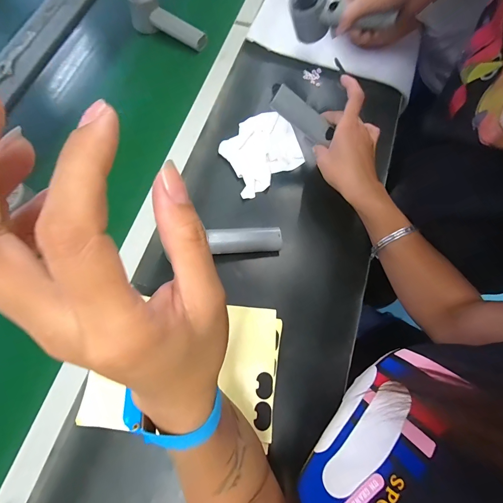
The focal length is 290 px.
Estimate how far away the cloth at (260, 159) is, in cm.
46.6
